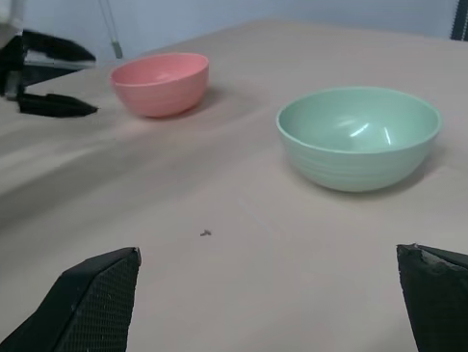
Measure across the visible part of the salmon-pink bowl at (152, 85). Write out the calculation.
Physical span ≈ 10.9 cm
Opposite edges: (113, 85), (206, 85)
Apparent span = 206 - 113 = 93 px
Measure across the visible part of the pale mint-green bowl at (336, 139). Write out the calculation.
Physical span ≈ 10.5 cm
Opposite edges: (282, 139), (433, 139)
Apparent span = 433 - 282 = 151 px
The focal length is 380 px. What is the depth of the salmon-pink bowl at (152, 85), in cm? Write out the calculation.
Distance from the camera = focal length × physical span / apparent span = 380 × 10.9 / 93 = 44.5 cm
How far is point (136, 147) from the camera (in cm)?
42.3
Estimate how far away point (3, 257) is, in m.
0.298
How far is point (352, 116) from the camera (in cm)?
35.5
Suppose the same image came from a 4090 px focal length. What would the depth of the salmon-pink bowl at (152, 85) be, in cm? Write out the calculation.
Distance from the camera = focal length × physical span / apparent span = 4090 × 10.9 / 93 = 479.4 cm
